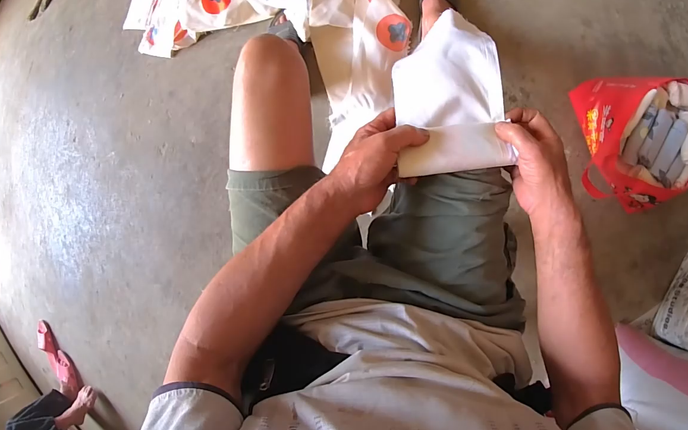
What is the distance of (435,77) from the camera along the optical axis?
0.391 metres

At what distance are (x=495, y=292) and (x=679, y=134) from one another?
0.592 meters

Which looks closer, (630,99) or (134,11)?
(630,99)

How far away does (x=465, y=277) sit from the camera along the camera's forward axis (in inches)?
15.79

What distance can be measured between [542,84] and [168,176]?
102.3 centimetres

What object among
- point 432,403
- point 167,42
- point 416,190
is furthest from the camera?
point 167,42

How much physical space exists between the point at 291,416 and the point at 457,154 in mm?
314

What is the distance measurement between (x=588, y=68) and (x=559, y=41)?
113mm

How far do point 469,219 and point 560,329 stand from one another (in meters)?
0.167

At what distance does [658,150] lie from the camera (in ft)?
1.771

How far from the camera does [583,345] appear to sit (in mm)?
319

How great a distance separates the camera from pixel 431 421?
0.274 metres

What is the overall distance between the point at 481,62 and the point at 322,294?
33.0cm

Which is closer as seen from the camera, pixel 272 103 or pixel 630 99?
pixel 272 103

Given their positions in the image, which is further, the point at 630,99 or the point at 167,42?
the point at 167,42

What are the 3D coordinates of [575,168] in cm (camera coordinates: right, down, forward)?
(58.1, -11.1, 78.8)

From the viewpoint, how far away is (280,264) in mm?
356

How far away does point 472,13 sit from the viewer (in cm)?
79.4

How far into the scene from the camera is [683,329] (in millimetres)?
630

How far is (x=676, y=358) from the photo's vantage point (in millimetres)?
619

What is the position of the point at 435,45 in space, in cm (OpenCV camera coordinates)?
(10.6, -20.7, 40.3)

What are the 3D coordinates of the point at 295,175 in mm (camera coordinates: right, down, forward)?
(-58, -44, 425)

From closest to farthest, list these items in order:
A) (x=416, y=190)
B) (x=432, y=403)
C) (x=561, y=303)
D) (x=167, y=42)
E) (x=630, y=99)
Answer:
(x=432, y=403) < (x=561, y=303) < (x=416, y=190) < (x=630, y=99) < (x=167, y=42)
